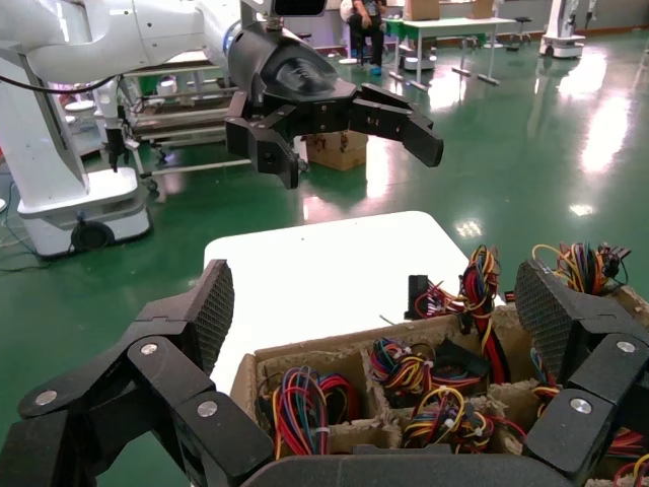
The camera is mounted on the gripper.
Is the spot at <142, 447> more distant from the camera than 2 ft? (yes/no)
Yes

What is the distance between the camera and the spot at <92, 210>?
Approximately 7.2 ft

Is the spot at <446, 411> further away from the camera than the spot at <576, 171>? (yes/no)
No

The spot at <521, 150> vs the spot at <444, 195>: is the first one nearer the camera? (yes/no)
No

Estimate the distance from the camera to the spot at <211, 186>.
Approximately 9.4 ft

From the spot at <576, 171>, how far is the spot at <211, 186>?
Approximately 7.7 ft

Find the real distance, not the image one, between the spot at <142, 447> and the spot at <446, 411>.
Approximately 4.3 ft

